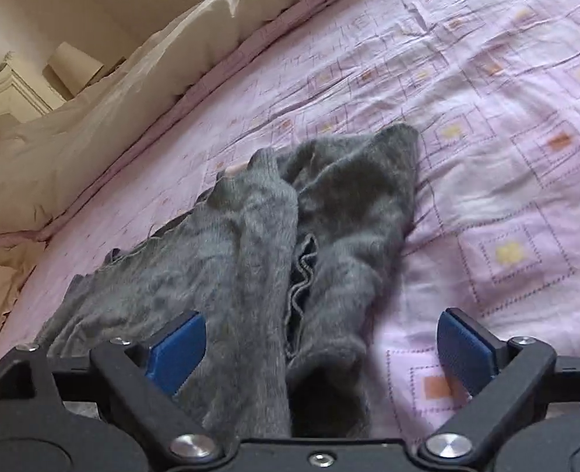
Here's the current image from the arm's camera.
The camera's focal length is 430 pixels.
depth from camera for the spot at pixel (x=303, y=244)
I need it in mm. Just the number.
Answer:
207
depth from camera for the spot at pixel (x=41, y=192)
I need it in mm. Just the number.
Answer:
850
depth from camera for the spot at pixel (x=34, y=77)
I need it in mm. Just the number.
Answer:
1595
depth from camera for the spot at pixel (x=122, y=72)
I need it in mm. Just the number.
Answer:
1174
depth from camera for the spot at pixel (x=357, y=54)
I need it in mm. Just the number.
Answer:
358
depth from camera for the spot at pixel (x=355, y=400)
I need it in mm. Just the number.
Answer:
144
